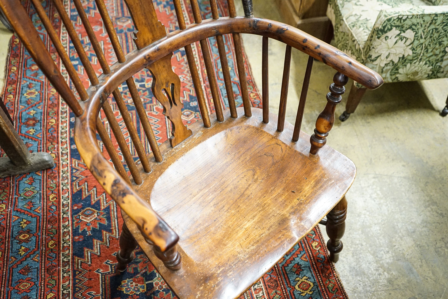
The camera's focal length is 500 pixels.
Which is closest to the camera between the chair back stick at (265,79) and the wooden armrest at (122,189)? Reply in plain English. Of the wooden armrest at (122,189) and the chair back stick at (265,79), the one nearer the lens is the wooden armrest.
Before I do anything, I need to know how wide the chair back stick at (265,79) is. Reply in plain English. Measured across, the chair back stick at (265,79) comes to 1.5 centimeters.
